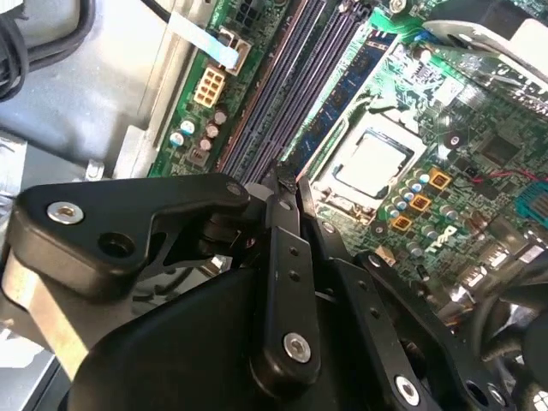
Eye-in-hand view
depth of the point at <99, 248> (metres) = 0.066
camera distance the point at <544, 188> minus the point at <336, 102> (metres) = 0.054
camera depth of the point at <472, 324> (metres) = 0.208
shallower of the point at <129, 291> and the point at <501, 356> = point at <129, 291>
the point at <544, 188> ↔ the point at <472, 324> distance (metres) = 0.098
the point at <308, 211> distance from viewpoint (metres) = 0.134
